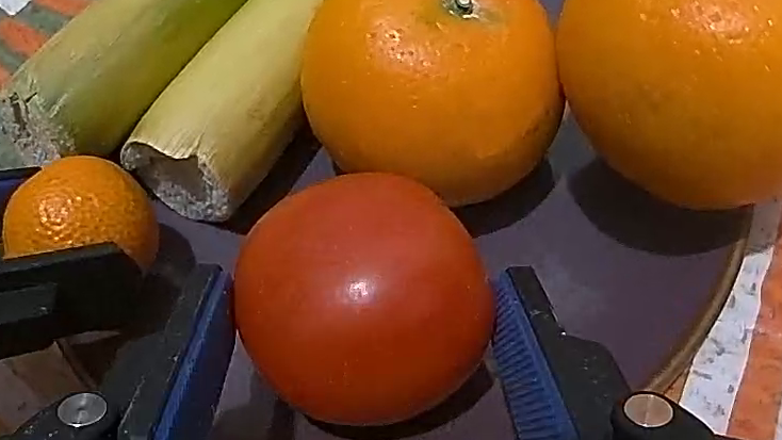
How far off is the dark plate from whoever took this picture?
0.136 metres or so.

Confirm or deny: the tomato near (361, 287) is wider than 0.03 metres. (Y/N)
Y.

Compute the depth of the tomato near (361, 287) in camera coordinates.
I'd say 0.104 metres.

